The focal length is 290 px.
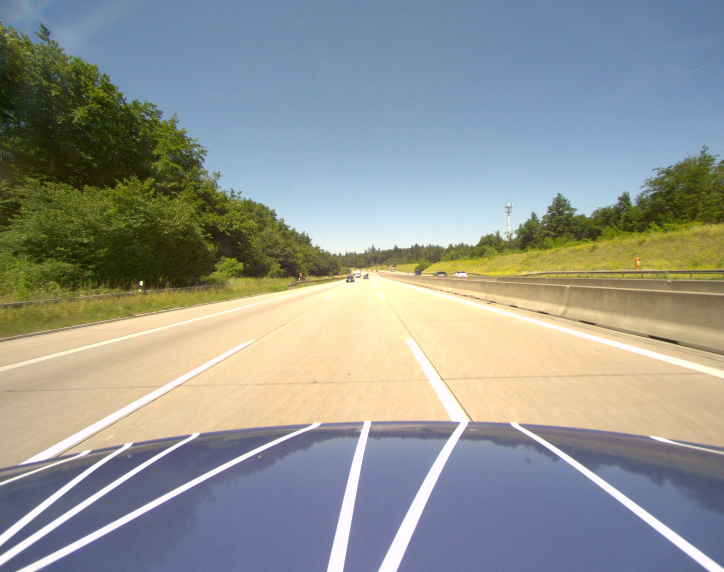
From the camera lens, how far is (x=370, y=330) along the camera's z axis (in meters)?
8.58

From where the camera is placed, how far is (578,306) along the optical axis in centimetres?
828

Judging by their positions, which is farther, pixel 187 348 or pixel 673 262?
pixel 673 262

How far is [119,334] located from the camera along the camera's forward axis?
9.39 meters

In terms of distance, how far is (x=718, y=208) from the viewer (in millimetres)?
46782

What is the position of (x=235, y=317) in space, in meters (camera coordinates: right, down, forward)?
(-5.36, 1.33, 12.37)

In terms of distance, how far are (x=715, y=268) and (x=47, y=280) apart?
46.5 m

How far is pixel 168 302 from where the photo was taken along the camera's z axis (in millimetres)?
16307

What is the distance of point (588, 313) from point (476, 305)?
5.91 metres

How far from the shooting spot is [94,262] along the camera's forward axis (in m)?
15.7

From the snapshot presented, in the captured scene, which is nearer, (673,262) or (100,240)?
(100,240)

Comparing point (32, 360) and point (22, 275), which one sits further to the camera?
point (22, 275)

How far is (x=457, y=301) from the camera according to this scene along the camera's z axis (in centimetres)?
1592

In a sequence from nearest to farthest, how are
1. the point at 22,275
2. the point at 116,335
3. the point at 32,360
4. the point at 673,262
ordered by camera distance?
the point at 32,360
the point at 116,335
the point at 22,275
the point at 673,262

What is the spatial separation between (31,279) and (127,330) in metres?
7.58

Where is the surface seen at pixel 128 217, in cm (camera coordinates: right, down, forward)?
(-1390, -411, 1727)

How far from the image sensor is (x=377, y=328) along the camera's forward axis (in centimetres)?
886

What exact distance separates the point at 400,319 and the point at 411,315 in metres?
1.01

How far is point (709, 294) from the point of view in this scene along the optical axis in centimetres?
748

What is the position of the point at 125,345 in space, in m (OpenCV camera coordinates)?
(-6.22, 1.56, 7.75)

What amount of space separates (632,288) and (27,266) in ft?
81.9

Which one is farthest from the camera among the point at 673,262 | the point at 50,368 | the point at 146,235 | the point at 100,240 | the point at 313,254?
the point at 313,254

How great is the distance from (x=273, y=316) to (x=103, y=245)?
37.3 feet
